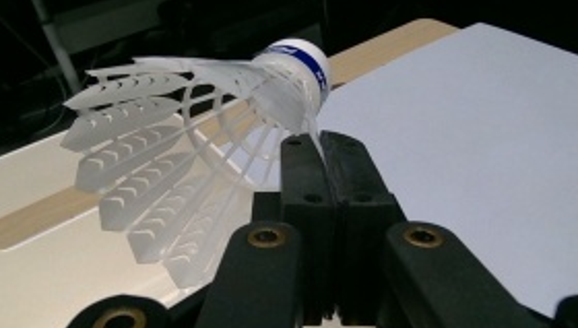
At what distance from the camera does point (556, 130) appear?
455 mm

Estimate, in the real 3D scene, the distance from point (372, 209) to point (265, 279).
27 mm

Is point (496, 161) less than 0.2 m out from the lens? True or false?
False

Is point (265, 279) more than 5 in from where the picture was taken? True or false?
False

